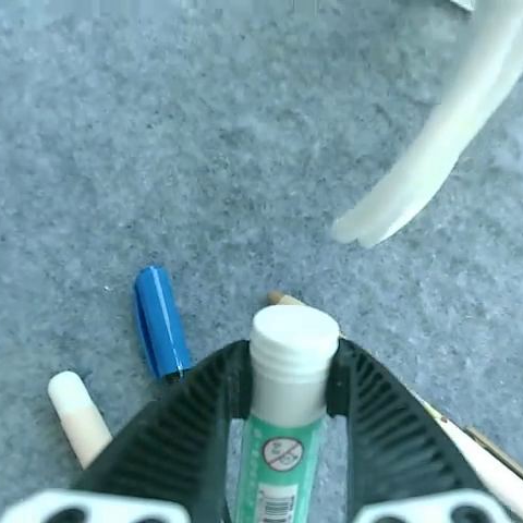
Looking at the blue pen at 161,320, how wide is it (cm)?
About 1.6 centimeters

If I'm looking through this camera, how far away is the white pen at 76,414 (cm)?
About 16.7 centimeters

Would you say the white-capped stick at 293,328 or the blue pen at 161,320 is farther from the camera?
The blue pen

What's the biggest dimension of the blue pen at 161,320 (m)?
About 0.040 meters

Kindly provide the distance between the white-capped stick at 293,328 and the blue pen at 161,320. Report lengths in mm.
About 78 millimeters

